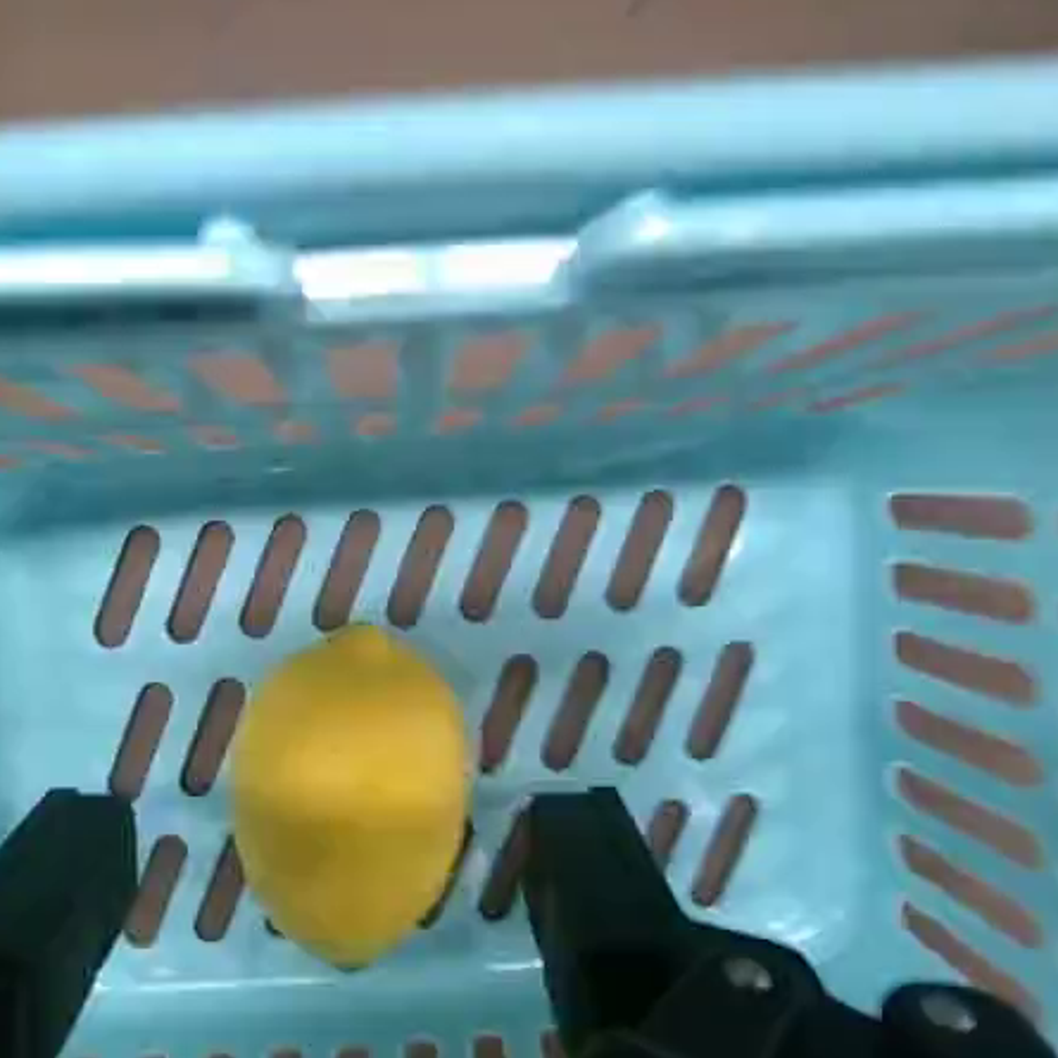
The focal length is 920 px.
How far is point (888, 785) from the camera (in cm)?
26.3
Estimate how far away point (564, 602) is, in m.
0.275
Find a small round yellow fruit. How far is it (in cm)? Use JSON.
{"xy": [353, 797], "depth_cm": 22.2}
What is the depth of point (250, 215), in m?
0.097
